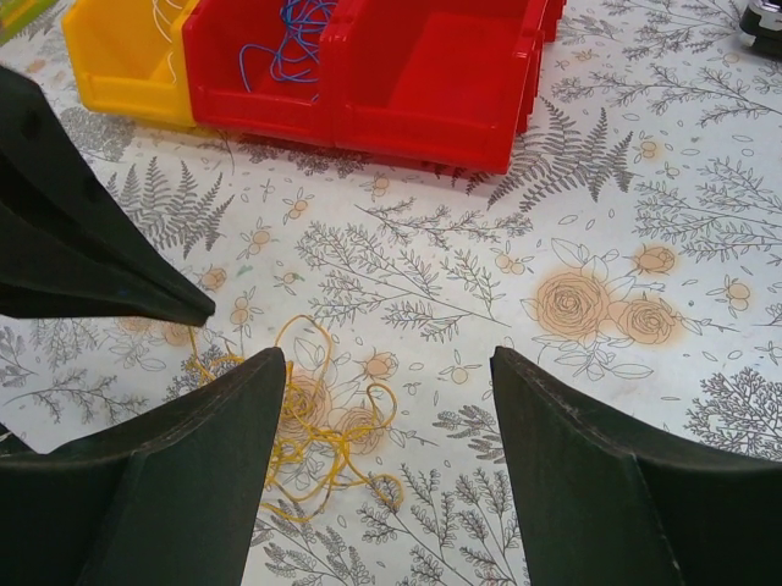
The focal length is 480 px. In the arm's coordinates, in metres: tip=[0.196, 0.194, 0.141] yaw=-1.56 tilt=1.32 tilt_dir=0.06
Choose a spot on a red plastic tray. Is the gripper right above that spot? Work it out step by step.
Red plastic tray: at (430, 79)
Spot straight below the gripper: (439, 432)
Error right in the picture ≈ 0.006 m
Error up in the picture ≈ 0.265 m
Picture right, in the arm's axes = (cos(yaw), sin(yaw)) = (cos(-1.56), sin(-1.56)) = (0.011, -1.000)
Picture up, in the arm's axes = (-sin(yaw), cos(yaw)) = (1.000, 0.011)
Move = error right * picture right + error up * picture up = 0.006 * (0.011, -1.000) + 0.265 * (1.000, 0.011) = (0.265, -0.003) m
Target = tip + move = (0.196, 0.194) + (0.265, -0.003) = (0.461, 0.191) m
Distance to move = sqrt(0.265^2 + (-0.003)^2) = 0.265 m
Lined up (within 0.02 m)? 0.265 >= 0.02, so no
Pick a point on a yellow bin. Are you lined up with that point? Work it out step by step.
Yellow bin: at (126, 49)
Spot straight below the gripper: (439, 432)
Error right in the picture ≈ -0.254 m
Error up in the picture ≈ 0.329 m
Picture right, in the arm's axes = (cos(yaw), sin(yaw)) = (cos(-1.56), sin(-1.56)) = (0.011, -1.000)
Picture up, in the arm's axes = (-sin(yaw), cos(yaw)) = (1.000, 0.011)
Move = error right * picture right + error up * picture up = -0.254 * (0.011, -1.000) + 0.329 * (1.000, 0.011) = (0.326, 0.258) m
Target = tip + move = (0.196, 0.194) + (0.326, 0.258) = (0.522, 0.452) m
Distance to move = sqrt(0.326^2 + 0.258^2) = 0.416 m
Lined up (within 0.02 m)? 0.416 >= 0.02, so no
